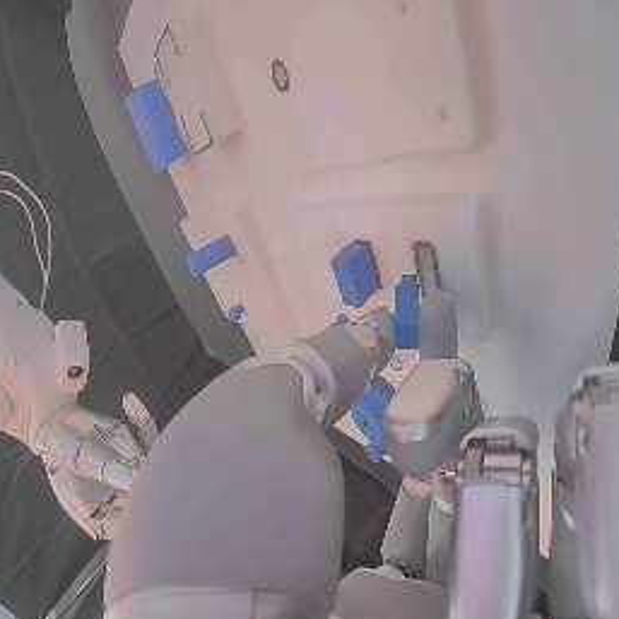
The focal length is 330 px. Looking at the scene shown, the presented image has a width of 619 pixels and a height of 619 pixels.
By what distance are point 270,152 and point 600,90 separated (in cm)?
16.4

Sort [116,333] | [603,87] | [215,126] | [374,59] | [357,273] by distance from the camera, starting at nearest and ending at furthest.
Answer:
[603,87] < [374,59] < [357,273] < [215,126] < [116,333]

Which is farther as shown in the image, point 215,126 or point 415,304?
point 215,126

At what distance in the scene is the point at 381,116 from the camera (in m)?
0.119

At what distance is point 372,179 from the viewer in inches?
5.63

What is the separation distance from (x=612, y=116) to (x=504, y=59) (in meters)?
0.035

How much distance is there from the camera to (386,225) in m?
0.146

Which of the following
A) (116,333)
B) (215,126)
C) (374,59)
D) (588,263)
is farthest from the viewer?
(116,333)

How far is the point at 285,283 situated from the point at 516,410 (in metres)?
0.176

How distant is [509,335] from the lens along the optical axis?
0.406ft

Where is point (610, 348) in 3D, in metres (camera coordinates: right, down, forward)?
(0.109, 0.006, 0.086)

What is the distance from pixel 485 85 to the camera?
89 mm

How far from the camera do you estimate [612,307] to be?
8.2cm

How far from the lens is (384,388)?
20.9 cm

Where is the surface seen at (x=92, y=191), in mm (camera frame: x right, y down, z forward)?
(-869, -403, 1170)

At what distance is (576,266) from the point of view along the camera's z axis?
0.290ft

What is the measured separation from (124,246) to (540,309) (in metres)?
1.394

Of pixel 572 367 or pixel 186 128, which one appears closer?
pixel 572 367

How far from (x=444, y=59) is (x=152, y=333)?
47.20 inches

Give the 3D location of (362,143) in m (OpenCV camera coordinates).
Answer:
(0.020, -0.056, 0.132)

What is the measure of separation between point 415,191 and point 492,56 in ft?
0.174

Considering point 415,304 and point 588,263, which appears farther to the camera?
point 415,304

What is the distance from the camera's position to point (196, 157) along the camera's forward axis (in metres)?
0.283
